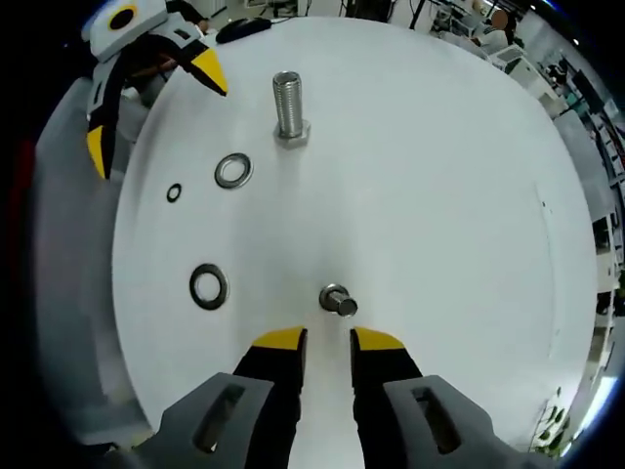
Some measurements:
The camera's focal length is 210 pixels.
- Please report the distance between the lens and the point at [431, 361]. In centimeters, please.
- 13.3 centimeters.
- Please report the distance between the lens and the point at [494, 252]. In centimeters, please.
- 15.4 centimeters.
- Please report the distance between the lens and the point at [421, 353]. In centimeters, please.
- 13.4 centimeters.
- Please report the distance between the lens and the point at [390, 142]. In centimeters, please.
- 17.1 centimeters.
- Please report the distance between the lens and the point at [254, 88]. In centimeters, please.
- 18.2 centimeters.
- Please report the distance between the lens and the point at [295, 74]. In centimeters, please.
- 10.3 centimeters.
